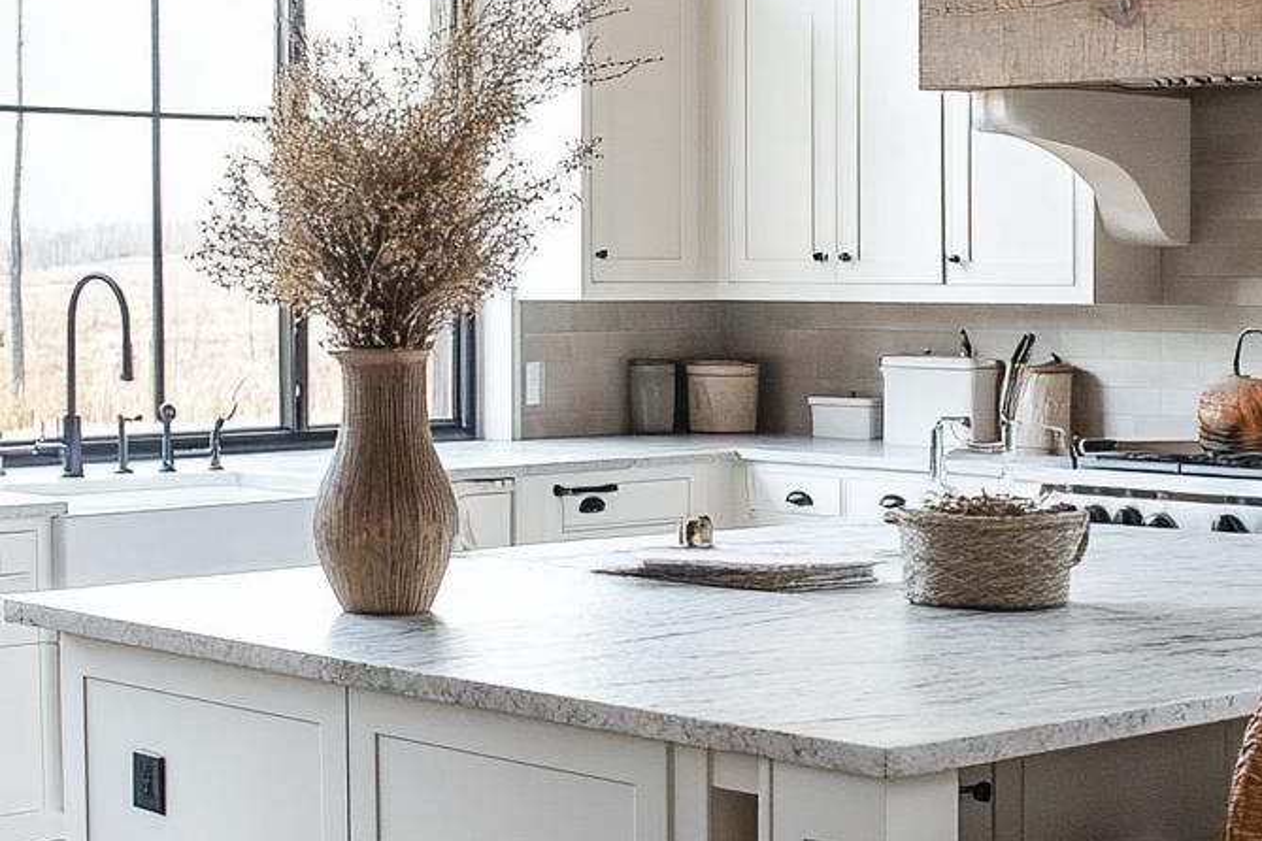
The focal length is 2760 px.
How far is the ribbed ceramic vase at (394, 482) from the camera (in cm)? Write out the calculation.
Edge pixels: (385, 350), (385, 619)
True span ≈ 39.9 cm
Apparent span = 619 - 350 = 269 px
Depth = focal length · true span / apparent span = 2760 · 39.9 / 269 = 409.4 cm
